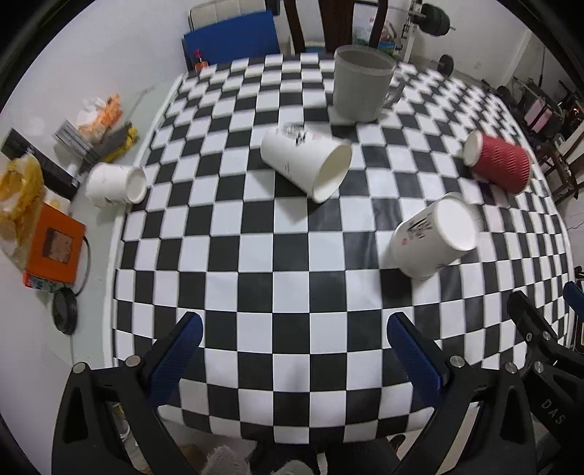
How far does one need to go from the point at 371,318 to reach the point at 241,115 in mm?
332

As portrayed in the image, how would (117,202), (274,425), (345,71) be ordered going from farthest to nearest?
1. (117,202)
2. (345,71)
3. (274,425)

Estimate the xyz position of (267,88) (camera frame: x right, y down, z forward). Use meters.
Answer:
(-0.047, -0.275, 0.318)

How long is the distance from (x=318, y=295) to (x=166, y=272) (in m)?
0.18

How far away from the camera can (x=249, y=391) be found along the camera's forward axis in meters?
0.20

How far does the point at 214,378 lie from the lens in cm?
20.1

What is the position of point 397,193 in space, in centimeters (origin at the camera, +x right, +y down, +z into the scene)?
(12.4, -6.5, 24.5)

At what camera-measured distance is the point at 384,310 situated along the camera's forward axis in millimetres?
209

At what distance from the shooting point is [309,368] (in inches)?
7.83

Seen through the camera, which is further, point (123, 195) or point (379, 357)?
point (123, 195)

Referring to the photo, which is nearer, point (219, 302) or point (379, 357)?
point (379, 357)

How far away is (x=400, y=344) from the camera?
9.0cm

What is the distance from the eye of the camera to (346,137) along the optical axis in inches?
10.74

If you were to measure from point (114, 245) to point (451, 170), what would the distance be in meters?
0.50

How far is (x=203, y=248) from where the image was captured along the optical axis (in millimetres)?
243

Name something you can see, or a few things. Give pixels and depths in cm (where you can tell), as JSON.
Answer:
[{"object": "orange box", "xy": [54, 249]}, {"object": "small white cup", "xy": [115, 183], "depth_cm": 22.5}]

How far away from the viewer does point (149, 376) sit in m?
0.06

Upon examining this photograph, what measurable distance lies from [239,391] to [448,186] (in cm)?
35.7
